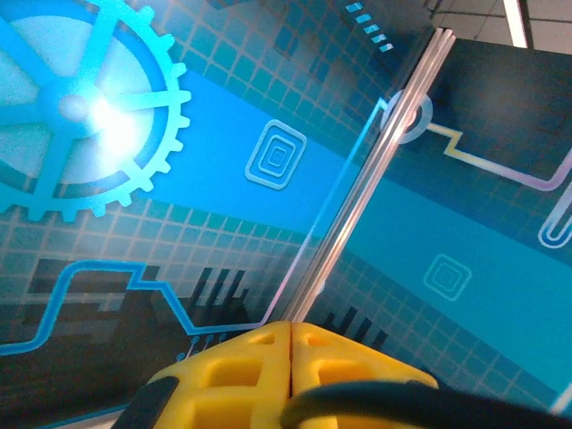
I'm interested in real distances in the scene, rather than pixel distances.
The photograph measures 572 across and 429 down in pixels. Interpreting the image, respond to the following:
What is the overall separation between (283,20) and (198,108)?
7.24 inches

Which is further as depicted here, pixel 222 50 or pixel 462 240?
pixel 462 240

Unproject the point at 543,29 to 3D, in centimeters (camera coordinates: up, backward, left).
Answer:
(162.6, -303.0, -226.7)

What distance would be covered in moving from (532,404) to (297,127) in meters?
0.617

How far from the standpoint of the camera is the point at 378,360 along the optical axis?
0.070 m

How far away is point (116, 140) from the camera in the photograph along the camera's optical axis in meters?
0.440

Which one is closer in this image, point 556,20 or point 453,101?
point 453,101

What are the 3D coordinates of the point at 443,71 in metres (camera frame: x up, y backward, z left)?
(0.311, -0.750, -0.343)

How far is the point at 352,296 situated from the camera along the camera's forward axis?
813mm

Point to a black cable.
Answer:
(375, 400)

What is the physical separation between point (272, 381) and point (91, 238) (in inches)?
19.29

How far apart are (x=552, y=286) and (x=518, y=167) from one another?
21.6 centimetres

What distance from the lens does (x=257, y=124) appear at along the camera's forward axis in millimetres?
570

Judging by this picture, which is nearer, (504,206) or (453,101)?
(504,206)

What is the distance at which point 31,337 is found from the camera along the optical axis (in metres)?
0.479

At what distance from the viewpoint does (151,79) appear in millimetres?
434

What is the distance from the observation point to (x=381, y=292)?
770mm

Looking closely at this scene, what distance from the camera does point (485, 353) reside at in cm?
62.8
